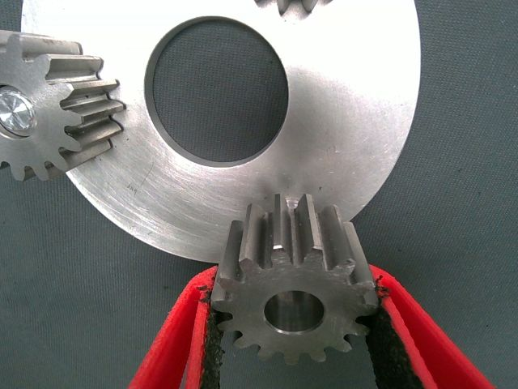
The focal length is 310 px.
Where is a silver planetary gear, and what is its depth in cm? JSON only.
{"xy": [294, 284], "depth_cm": 7.4}
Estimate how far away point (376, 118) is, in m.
0.110
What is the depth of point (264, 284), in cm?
7.5
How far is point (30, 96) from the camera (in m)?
0.087
